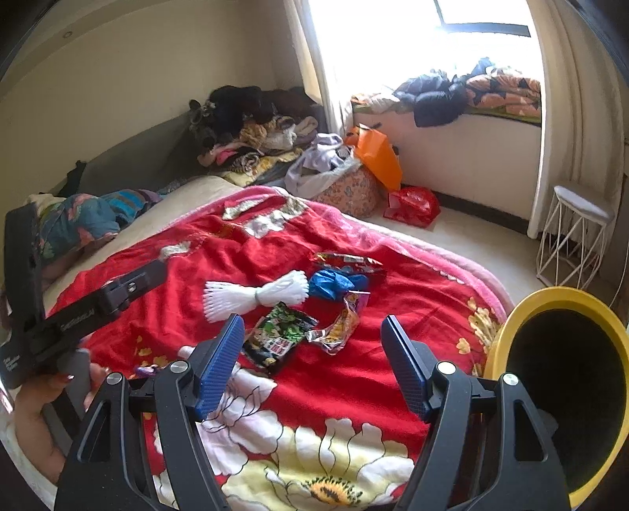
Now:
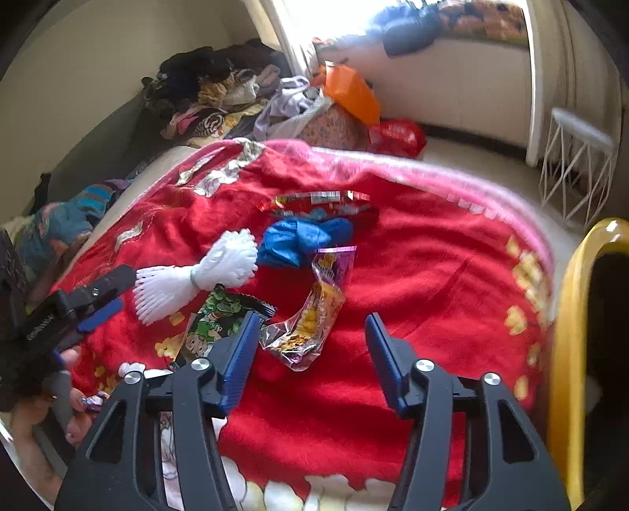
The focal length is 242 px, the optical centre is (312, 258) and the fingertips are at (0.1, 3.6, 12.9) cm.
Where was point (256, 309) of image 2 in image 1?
[305, 320]
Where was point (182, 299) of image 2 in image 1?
[245, 308]
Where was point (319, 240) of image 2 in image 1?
[347, 286]
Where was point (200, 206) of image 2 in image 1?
[253, 244]
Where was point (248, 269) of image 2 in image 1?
[303, 296]
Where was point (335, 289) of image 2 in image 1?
[355, 315]
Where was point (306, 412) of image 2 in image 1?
[330, 381]
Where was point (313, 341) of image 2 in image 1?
[340, 340]
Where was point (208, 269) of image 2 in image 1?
[274, 292]
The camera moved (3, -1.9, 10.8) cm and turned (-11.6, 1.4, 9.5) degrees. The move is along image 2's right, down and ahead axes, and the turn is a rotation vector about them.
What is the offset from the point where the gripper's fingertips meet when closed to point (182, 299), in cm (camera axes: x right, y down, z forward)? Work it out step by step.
Same point in image 1: (245, 308)
Lens distortion: too large to triangulate
Depth by eye ≈ 18.9 cm
Right of the camera ≈ -11.5 cm
Down from the camera ≈ 3.6 cm
Offset = (right, down, depth) − fingertips = (-11.5, 3.6, 18.9) − (0.1, 3.6, 12.9) = (-11.6, 0.0, 6.0) cm
If I closed now, would that point be between the fingertips? no
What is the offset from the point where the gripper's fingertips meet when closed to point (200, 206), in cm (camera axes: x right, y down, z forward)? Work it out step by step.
Same point in image 1: (253, 244)
Lens distortion: too large to triangulate
Depth by eye ≈ 31.0 cm
Right of the camera ≈ -15.9 cm
Down from the camera ≈ -7.4 cm
Offset = (right, down, depth) − fingertips = (-15.9, -7.4, 31.0) − (0.1, 3.6, 12.9) = (-16.0, -11.0, 18.1) cm
If I closed now, would that point be between the fingertips? no
